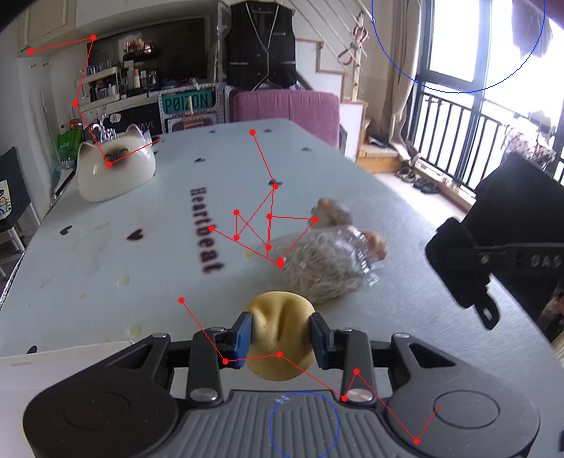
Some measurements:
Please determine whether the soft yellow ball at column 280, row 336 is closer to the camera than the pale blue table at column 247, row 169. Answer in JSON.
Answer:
{"value": true}
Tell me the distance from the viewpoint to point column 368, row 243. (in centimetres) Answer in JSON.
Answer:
{"value_cm": 27.6}
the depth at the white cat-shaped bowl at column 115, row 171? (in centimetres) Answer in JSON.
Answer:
{"value_cm": 40.0}
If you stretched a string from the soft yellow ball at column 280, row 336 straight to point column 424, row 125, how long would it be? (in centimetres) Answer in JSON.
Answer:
{"value_cm": 289.1}
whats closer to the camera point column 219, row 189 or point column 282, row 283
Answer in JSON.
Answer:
{"value": "point column 282, row 283"}
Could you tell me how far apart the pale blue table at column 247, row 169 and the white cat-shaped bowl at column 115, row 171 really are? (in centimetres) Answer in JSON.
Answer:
{"value_cm": 26.3}
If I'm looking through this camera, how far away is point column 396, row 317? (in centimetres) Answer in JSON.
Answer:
{"value_cm": 24.4}
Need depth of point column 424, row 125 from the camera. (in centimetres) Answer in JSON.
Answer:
{"value_cm": 217.5}
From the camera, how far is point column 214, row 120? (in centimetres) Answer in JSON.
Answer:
{"value_cm": 156.4}
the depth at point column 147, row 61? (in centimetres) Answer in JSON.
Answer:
{"value_cm": 131.6}
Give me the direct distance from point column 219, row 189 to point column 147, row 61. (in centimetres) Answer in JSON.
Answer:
{"value_cm": 177.3}
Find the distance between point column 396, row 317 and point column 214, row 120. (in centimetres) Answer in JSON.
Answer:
{"value_cm": 173.8}
